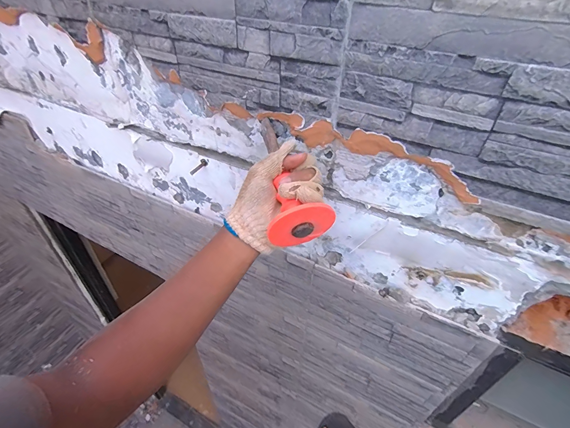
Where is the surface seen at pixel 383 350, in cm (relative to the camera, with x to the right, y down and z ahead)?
(18.3, 25.5, 56.9)

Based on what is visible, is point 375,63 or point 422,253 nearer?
point 375,63

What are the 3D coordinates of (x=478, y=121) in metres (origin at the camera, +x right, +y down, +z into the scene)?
(0.188, -0.090, 0.296)

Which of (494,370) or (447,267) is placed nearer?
(447,267)

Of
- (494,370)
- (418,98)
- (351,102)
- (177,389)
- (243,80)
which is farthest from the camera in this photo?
(177,389)

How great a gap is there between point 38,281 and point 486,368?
2.13 meters

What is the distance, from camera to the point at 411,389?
600 millimetres

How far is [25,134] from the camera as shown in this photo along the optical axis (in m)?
0.80

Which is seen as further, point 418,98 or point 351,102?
point 351,102

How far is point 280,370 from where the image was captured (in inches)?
33.96

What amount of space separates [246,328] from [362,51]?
702mm

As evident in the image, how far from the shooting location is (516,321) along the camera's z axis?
1.397 ft

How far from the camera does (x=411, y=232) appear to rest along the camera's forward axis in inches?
16.31

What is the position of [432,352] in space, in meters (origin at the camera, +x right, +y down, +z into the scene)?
(0.244, 0.229, 0.504)

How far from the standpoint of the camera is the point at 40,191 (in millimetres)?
980

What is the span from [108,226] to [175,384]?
207.2 centimetres

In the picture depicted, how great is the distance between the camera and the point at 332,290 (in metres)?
0.54

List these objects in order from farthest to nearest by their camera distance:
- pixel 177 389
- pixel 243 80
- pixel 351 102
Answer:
1. pixel 177 389
2. pixel 243 80
3. pixel 351 102

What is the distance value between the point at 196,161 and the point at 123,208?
0.33 meters

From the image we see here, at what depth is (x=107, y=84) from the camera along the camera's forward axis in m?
0.55

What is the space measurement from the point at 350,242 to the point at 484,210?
0.19 metres

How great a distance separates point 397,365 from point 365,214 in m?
0.33

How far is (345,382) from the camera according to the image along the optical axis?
28.13 inches
